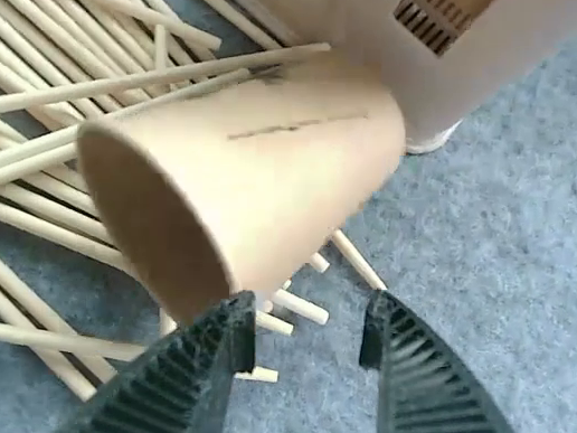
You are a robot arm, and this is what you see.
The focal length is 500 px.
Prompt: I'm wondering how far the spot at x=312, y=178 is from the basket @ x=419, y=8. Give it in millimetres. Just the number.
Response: 70

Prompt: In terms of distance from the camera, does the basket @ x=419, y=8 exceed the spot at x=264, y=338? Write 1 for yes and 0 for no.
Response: 0

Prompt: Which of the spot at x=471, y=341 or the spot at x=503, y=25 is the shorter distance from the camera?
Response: spot at x=503, y=25

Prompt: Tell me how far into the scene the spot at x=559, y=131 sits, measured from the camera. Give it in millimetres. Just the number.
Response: 249

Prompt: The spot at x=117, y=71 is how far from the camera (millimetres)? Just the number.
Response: 202

